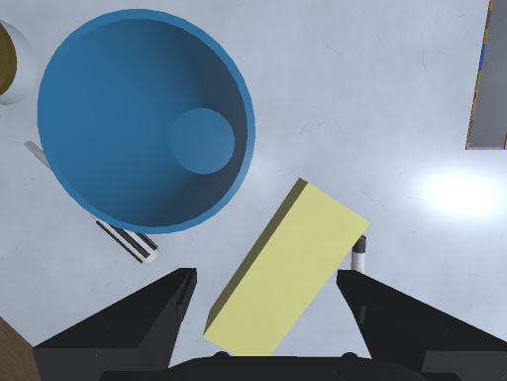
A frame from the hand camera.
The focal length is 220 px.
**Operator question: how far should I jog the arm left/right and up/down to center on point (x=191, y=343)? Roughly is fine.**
The alignment correction needed for point (x=191, y=343) in the end effector's frame is 0.07 metres to the left and 0.12 metres down.

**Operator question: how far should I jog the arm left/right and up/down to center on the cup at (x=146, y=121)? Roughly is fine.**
The alignment correction needed for the cup at (x=146, y=121) in the end effector's frame is 0.08 metres to the left and 0.09 metres up.

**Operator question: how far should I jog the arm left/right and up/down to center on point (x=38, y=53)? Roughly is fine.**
The alignment correction needed for point (x=38, y=53) in the end effector's frame is 0.17 metres to the left and 0.14 metres up.

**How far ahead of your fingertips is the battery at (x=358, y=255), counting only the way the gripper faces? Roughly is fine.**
Depth-wise, along the approach, the battery at (x=358, y=255) lies in front of the fingers by 0.05 metres.

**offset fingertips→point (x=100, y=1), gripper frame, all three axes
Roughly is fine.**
The hand-frame displacement from the fingertips to point (x=100, y=1) is 0.12 metres to the left, 0.17 metres up and 0.08 metres forward.

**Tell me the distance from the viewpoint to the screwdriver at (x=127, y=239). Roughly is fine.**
Relative to the camera, the screwdriver at (x=127, y=239) sits at a depth of 0.17 metres.

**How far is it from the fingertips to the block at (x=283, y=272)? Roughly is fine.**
The straight-line distance between the gripper tips and the block at (x=283, y=272) is 0.04 metres.

